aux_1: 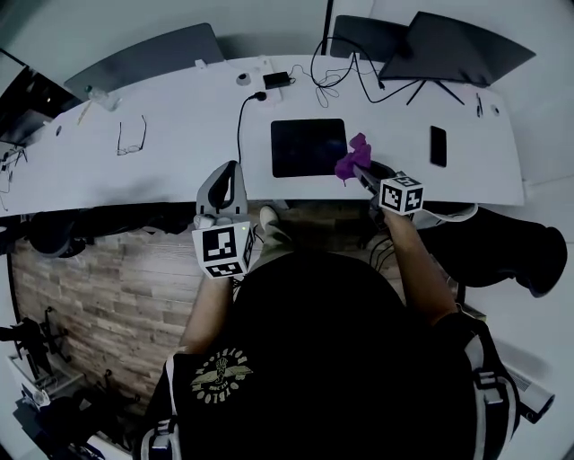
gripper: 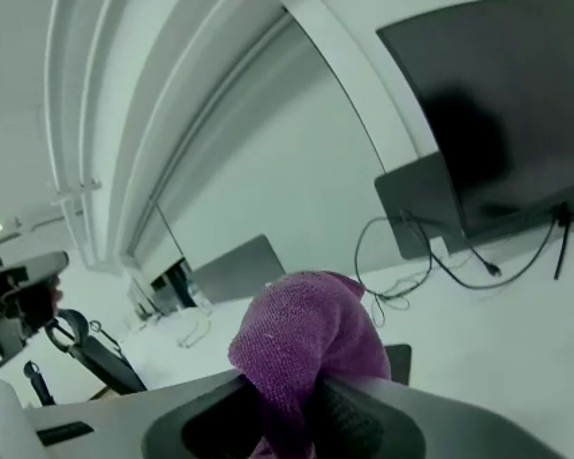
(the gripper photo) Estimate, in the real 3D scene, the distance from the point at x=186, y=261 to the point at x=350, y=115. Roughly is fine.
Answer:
Around 174 centimeters.
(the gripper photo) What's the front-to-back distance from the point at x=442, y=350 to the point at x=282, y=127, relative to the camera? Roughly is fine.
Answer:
Around 65 centimeters.
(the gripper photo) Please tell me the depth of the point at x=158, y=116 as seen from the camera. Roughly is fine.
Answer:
Around 99 centimeters.
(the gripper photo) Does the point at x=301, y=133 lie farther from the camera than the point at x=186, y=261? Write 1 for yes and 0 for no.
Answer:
0
